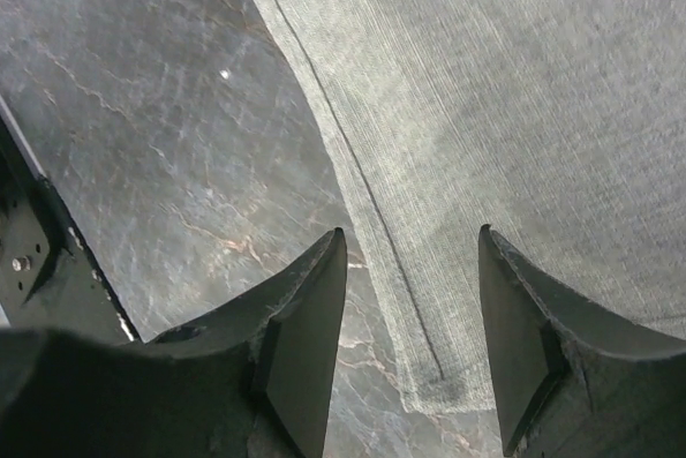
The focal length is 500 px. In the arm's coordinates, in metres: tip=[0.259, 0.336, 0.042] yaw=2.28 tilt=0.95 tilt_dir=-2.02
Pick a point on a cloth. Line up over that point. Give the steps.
Cloth: at (604, 77)
Going straight down, the gripper lands at: (460, 226)
Offset right in the picture ≈ 0.049 m
Offset up in the picture ≈ 0.050 m
Picture right, in the arm's axes = (cos(yaw), sin(yaw)) = (cos(2.28), sin(2.28)) = (-0.651, 0.759)
Picture up, in the arm's axes = (-sin(yaw), cos(yaw)) = (-0.759, -0.651)
Move = offset right × picture right + offset up × picture up = 0.049 × (-0.651, 0.759) + 0.050 × (-0.759, -0.651) = (-0.070, 0.005) m
Target = tip + move = (0.259, 0.336) + (-0.070, 0.005) = (0.189, 0.341) m
Length of the move = √((-0.070)² + 0.005²) = 0.070 m
Lined up before moving (within 0.02 m)? 0.070 ≥ 0.02, so no
